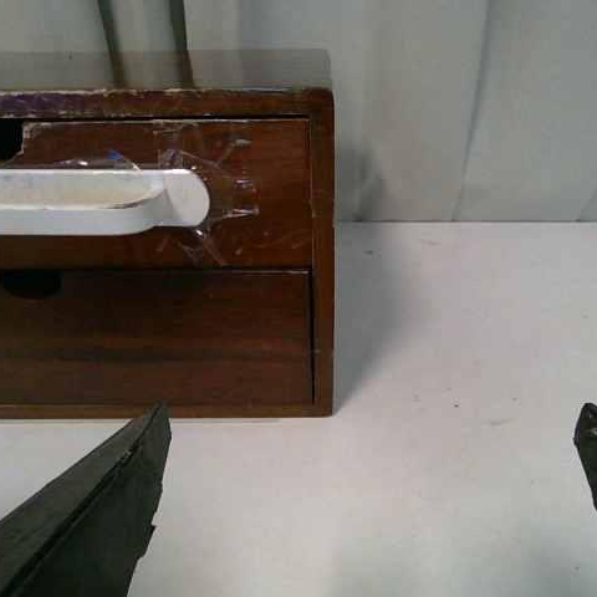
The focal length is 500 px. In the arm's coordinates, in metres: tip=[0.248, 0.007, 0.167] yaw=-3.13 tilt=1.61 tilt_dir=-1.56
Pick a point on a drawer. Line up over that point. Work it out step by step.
Drawer: at (93, 342)
Spot straight below the gripper: below the image
Error right in the image ≈ -0.153 m
Error up in the image ≈ 0.183 m
Image right, in the arm's axes = (cos(yaw), sin(yaw)) = (cos(-3.13), sin(-3.13)) = (-1.000, -0.012)
Image up, in the arm's axes = (-sin(yaw), cos(yaw)) = (0.012, -1.000)
Move = error right × image right + error up × image up = -0.153 × (-1.000, -0.012) + 0.183 × (0.012, -1.000) = (0.155, -0.181) m
Goal = tip + move = (0.248, 0.007) + (0.155, -0.181) = (0.403, -0.174) m
Length of the move = √(0.155² + (-0.181)²) = 0.238 m
Lined up to begin with (within 0.02 m)? 0.238 ≥ 0.02, so no
